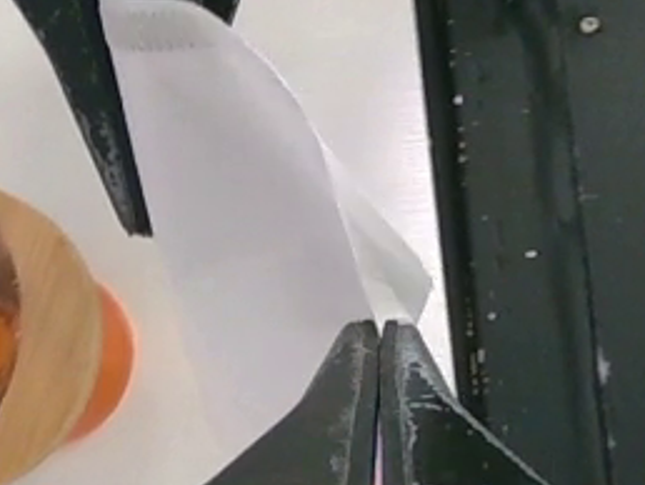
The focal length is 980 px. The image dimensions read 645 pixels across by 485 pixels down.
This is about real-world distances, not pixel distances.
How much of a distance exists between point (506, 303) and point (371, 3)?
0.178m

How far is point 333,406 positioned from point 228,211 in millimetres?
61

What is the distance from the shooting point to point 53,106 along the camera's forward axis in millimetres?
527

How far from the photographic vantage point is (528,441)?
1.591 feet

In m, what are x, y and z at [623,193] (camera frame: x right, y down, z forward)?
(0.158, -0.026, 0.502)

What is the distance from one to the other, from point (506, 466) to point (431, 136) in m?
0.439

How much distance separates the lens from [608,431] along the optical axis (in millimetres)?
483

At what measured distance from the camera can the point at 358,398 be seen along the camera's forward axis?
111 mm

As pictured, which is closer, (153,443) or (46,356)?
(46,356)

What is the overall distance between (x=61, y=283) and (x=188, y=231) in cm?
21.5

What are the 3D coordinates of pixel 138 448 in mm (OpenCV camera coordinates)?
(-91, 103, 497)

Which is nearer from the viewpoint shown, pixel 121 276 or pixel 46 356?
pixel 46 356

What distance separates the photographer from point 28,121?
527 mm

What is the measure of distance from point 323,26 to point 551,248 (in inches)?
6.73

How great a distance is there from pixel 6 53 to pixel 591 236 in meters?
0.326

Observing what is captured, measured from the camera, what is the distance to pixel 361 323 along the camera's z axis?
144 millimetres

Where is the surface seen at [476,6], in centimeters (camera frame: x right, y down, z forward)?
(8.4, -12.8, 52.3)

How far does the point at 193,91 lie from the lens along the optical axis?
0.147 meters

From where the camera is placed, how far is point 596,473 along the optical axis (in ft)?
1.577

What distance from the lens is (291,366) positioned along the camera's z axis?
0.591 ft

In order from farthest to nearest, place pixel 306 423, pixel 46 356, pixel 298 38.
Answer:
pixel 298 38 > pixel 46 356 > pixel 306 423

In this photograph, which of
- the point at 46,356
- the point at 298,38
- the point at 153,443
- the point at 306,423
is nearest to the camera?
the point at 306,423
